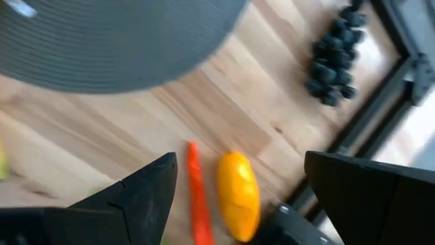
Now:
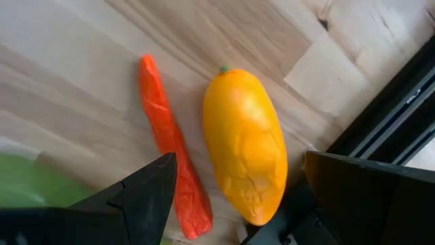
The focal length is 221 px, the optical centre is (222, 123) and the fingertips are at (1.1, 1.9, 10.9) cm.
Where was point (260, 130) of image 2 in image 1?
[247, 182]
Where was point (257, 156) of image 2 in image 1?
[245, 195]
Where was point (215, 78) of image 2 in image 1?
[224, 155]
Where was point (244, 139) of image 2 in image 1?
[239, 186]
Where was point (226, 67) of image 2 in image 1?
[230, 150]
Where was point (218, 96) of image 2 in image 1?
[227, 164]
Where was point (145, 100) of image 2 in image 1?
[188, 163]
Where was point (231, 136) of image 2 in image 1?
[233, 185]
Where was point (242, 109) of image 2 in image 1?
[238, 171]
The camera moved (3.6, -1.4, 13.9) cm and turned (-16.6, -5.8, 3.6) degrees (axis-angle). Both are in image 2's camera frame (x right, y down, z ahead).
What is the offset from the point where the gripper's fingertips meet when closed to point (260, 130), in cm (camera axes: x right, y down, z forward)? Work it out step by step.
Same point in image 1: (247, 182)
Lens distortion: small
With the camera's turn undone = (247, 182) rotated by (16.6, 5.8, -3.6) degrees = (271, 115)
Shift in y = 115 - 130 = -15 px
Pixels from centre = 115 - 123 = -8 px
Depth = (focal length × move down - pixels from centre × move ahead) / shift = (221 × (-1.4) - (-8) × 13.9) / (-15) = (-309.4 - (-111.2)) / (-15) = -198.2 / (-15) = 13.2 cm
Right of the camera = (x - centre x) × depth / focal length = (260 - 222) × 13.2 / 221 = 2.3 cm
Down from the camera = (y - centre y) × depth / focal length = (130 - 123) × 13.2 / 221 = 0.4 cm
Offset = (right, down, depth) - fingertips = (2.3, 0.4, 13.2) - (1.1, 1.9, 10.9) = (1.2, -1.5, 2.3) cm
Is that point where the fingertips would close? no
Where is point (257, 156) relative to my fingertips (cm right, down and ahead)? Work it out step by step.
Same point in image 1: (245, 195)
Lens distortion: small
With the camera's turn undone = (245, 195) rotated by (16.6, 5.8, -3.6) degrees = (269, 127)
Shift in y = 127 - 156 = -29 px
Pixels from centre = 127 - 123 = 4 px
Depth = (focal length × move down - pixels from centre × move ahead) / shift = (221 × (-1.4) - 4 × 13.9) / (-29) = (-309.4 - 55.6) / (-29) = -365 / (-29) = 12.6 cm
Right of the camera = (x - centre x) × depth / focal length = (257 - 222) × 12.6 / 221 = 2.0 cm
Down from the camera = (y - centre y) × depth / focal length = (156 - 123) × 12.6 / 221 = 1.9 cm
Offset = (right, down, depth) - fingertips = (2.0, 1.9, 12.6) - (1.1, 1.9, 10.9) = (0.9, 0.0, 1.7) cm
Is that point where the fingertips would close? no
